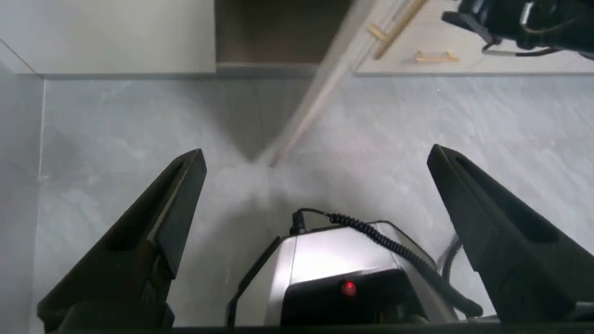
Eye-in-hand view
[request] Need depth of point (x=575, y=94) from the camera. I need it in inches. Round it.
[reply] 50 inches.
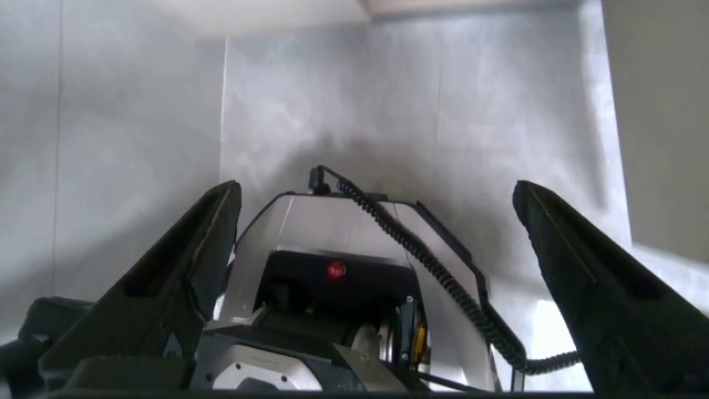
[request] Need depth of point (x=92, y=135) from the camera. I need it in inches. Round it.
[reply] 26 inches.
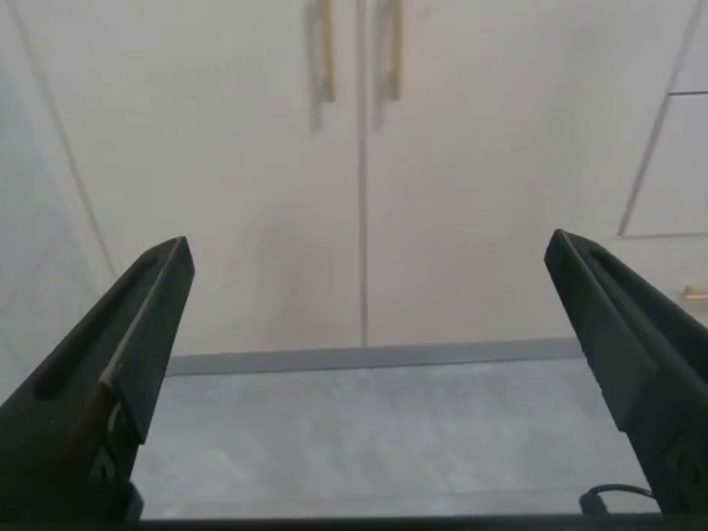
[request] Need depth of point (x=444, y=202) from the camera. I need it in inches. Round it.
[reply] 28 inches.
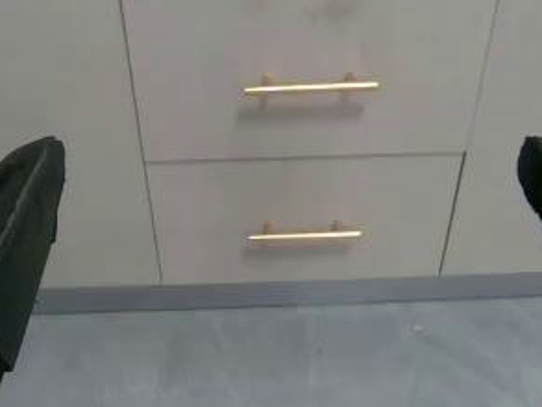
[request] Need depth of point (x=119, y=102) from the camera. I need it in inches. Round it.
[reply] 27 inches.
